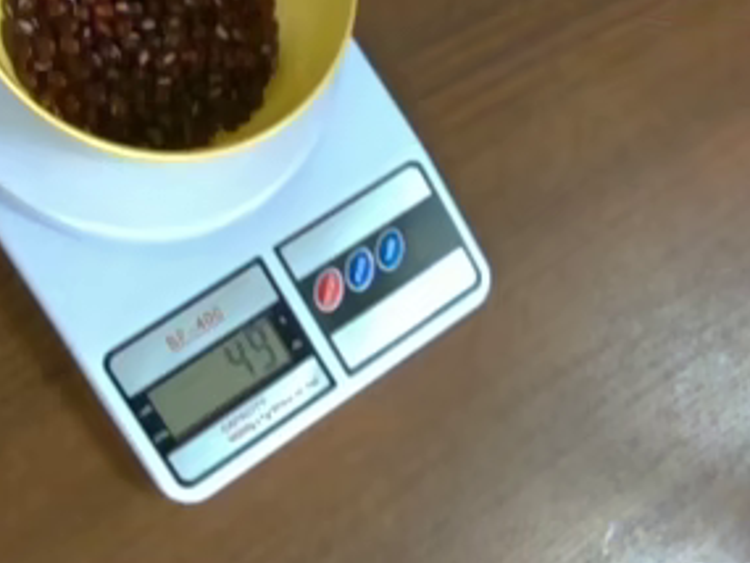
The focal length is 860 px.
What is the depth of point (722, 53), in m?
0.39
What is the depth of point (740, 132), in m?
0.39
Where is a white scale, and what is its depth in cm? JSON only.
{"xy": [246, 277], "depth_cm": 30.8}
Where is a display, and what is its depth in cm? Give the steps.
Position in the image: (246, 359)
Edge pixels: (162, 415), (280, 336)
Apparent size = √((280 - 162)² + (415 - 336)²) = 142 px
Physical size ≈ 5.1 cm
Depth = focal length · physical size / apparent size = 860 · 5.1 / 142 = 30.9 cm
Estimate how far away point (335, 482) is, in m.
0.33
